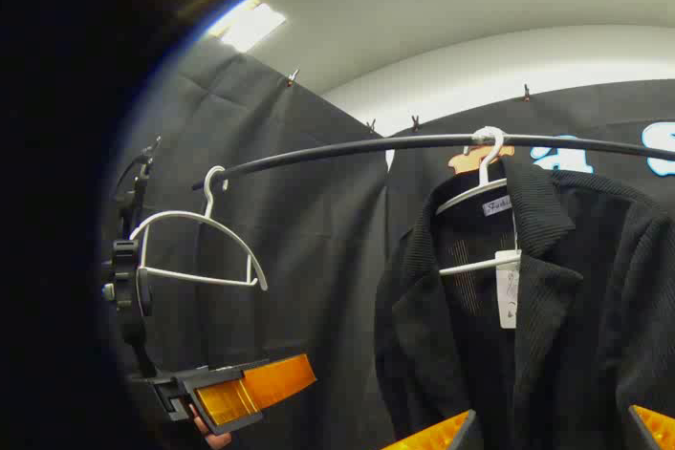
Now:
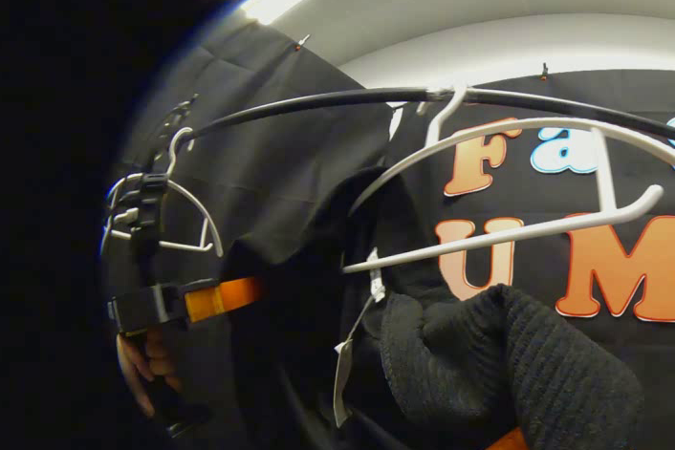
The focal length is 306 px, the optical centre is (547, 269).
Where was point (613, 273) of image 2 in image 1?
hidden
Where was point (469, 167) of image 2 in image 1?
hidden
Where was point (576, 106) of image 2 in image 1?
[574, 141]
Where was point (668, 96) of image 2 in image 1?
[641, 105]
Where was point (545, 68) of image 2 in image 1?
[526, 89]
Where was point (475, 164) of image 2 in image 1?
hidden
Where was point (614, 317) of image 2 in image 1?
hidden
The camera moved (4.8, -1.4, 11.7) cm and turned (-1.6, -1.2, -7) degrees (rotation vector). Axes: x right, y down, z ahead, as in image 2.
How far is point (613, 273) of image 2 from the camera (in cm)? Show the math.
Same point in image 1: hidden, so can't triangulate
Depth ≈ 77.3 cm
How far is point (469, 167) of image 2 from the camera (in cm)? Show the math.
Same point in image 1: hidden, so can't triangulate
Depth ≈ 102.4 cm
